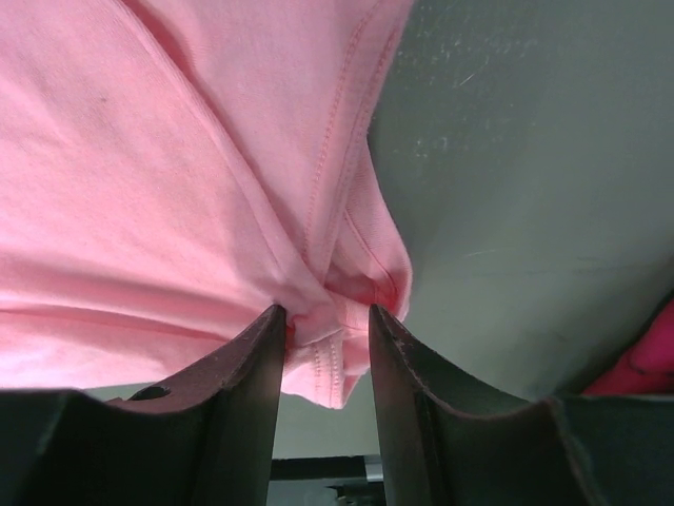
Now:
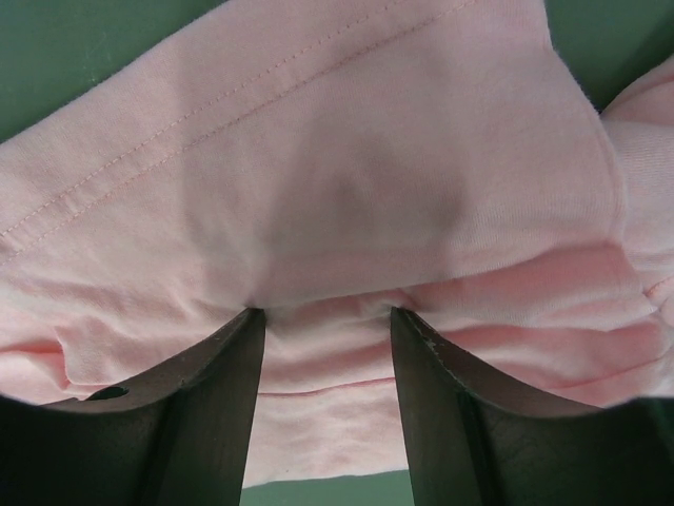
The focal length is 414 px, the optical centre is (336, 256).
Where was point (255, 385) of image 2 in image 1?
on the gripper
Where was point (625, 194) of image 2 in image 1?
moved
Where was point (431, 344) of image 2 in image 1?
on the gripper
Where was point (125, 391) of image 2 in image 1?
on the gripper
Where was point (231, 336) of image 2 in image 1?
on the gripper
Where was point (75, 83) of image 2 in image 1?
out of view
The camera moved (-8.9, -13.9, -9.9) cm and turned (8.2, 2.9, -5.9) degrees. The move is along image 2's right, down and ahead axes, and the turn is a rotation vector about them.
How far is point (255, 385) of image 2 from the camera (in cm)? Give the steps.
Same point in image 1: it moves with the camera, so can't triangulate
Estimated depth ≈ 12.8 cm
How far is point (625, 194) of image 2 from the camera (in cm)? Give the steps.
Same point in image 1: it moved, so can't triangulate
Estimated depth ≈ 10.6 cm
